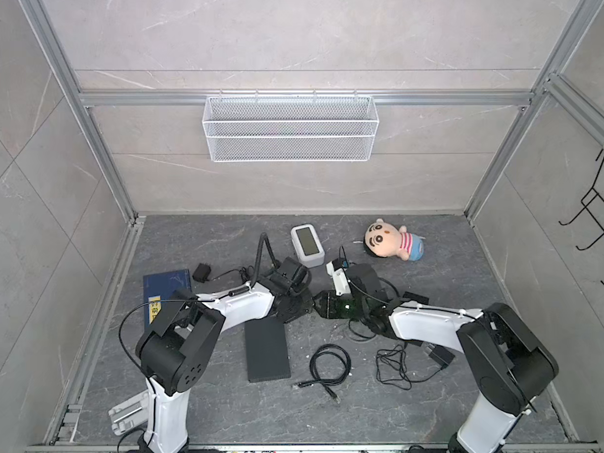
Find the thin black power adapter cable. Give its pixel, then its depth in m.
(391, 364), 0.897 m
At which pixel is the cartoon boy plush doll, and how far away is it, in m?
(381, 239), 1.053 m
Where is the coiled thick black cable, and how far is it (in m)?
(325, 347), 0.921 m
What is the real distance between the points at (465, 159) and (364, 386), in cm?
75.3
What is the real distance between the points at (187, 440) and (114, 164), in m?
0.834
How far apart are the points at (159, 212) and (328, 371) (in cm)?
79.1
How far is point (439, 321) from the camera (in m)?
0.580
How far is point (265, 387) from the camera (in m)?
0.862
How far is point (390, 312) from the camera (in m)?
0.689
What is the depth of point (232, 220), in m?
1.226
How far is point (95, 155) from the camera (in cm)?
104.9
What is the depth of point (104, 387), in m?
0.862
